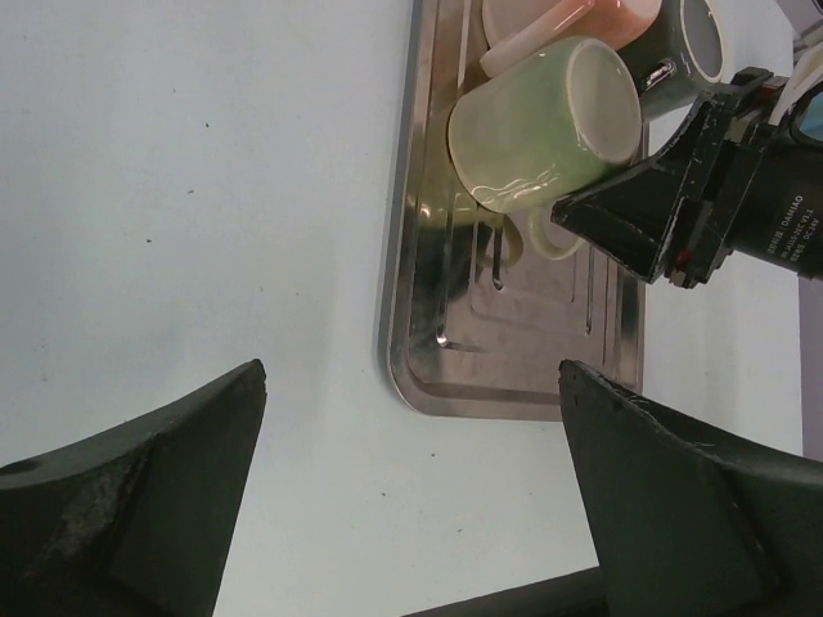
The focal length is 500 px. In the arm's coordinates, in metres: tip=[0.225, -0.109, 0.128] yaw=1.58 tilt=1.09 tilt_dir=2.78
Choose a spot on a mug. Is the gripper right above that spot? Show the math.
Mug: pixel (549, 127)
Going straight down, the gripper lands at: (271, 368)
Error right in the picture ≈ 0.126 m
Error up in the picture ≈ 0.128 m
Picture right, in the arm's axes = (cos(yaw), sin(yaw)) = (cos(1.58), sin(1.58)) = (-0.009, 1.000)
Picture up, in the arm's axes = (-sin(yaw), cos(yaw)) = (-1.000, -0.009)
Move = error right × picture right + error up × picture up = 0.126 × (-0.009, 1.000) + 0.128 × (-1.000, -0.009) = (-0.129, 0.125) m
Target = tip + move = (0.225, -0.109) + (-0.129, 0.125) = (0.096, 0.016) m
Distance to move = √((-0.129)² + 0.125²) = 0.180 m
Lined up (within 0.02 m)? 0.180 ≥ 0.02, so no
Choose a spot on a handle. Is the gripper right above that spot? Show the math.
Handle: pixel (516, 48)
Going straight down, the gripper lands at: (271, 368)
Error right in the picture ≈ 0.144 m
Error up in the picture ≈ 0.202 m
Picture right, in the arm's axes = (cos(yaw), sin(yaw)) = (cos(1.58), sin(1.58)) = (-0.009, 1.000)
Picture up, in the arm's axes = (-sin(yaw), cos(yaw)) = (-1.000, -0.009)
Move = error right × picture right + error up × picture up = 0.144 × (-0.009, 1.000) + 0.202 × (-1.000, -0.009) = (-0.203, 0.142) m
Target = tip + move = (0.225, -0.109) + (-0.203, 0.142) = (0.022, 0.033) m
Distance to move = √((-0.203)² + 0.142²) = 0.248 m
Lined up (within 0.02 m)? 0.248 ≥ 0.02, so no
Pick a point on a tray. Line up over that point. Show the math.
Tray: pixel (484, 315)
Going straight down, the gripper lands at: (271, 368)
Error right in the picture ≈ 0.144 m
Error up in the picture ≈ 0.033 m
Picture right, in the arm's axes = (cos(yaw), sin(yaw)) = (cos(1.58), sin(1.58)) = (-0.009, 1.000)
Picture up, in the arm's axes = (-sin(yaw), cos(yaw)) = (-1.000, -0.009)
Move = error right × picture right + error up × picture up = 0.144 × (-0.009, 1.000) + 0.033 × (-1.000, -0.009) = (-0.034, 0.144) m
Target = tip + move = (0.225, -0.109) + (-0.034, 0.144) = (0.191, 0.035) m
Distance to move = √((-0.034)² + 0.144²) = 0.148 m
Lined up already (within 0.02 m)? 0.148 ≥ 0.02, so no
